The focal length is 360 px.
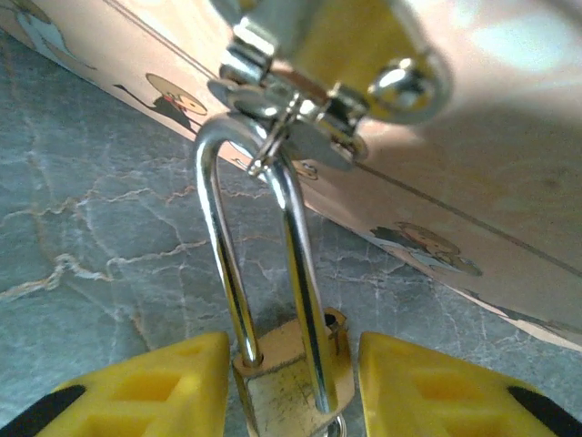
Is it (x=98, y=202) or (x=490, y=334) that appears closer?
(x=98, y=202)

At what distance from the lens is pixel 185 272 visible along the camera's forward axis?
97 millimetres

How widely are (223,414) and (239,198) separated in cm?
5.6

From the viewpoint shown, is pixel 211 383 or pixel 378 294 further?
pixel 378 294

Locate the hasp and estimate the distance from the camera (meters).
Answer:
(284, 108), 0.045 meters

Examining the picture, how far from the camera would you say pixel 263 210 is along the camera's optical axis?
0.339ft

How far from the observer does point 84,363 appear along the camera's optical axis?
90 millimetres

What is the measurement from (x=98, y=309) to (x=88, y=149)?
0.042 m

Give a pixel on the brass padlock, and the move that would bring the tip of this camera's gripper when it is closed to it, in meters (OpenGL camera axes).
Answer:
(289, 387), offset (-0.002, -0.003, 0.014)

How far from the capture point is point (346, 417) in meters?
0.103

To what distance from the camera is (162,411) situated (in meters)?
0.058

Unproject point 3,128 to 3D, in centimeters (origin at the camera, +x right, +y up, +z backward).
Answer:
(-7.5, 2.2, -9.1)

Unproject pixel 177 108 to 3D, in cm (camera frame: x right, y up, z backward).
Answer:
(-2.5, 2.3, -7.6)

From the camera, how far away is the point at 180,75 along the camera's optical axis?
57mm

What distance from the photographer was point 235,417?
0.097 meters

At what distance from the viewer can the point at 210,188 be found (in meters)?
0.063

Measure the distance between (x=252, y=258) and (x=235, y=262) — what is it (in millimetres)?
29

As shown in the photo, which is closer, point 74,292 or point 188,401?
point 188,401

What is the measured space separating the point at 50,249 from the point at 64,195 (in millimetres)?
14
